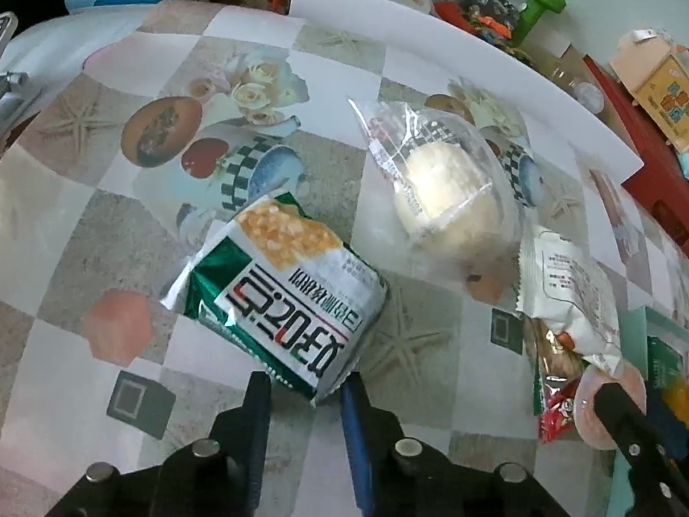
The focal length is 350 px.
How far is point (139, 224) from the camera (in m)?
0.140
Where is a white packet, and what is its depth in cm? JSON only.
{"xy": [564, 288], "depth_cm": 12.2}
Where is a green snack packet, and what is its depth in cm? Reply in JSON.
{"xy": [273, 280], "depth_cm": 11.4}
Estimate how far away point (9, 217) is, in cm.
11.2
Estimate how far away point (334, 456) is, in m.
0.124
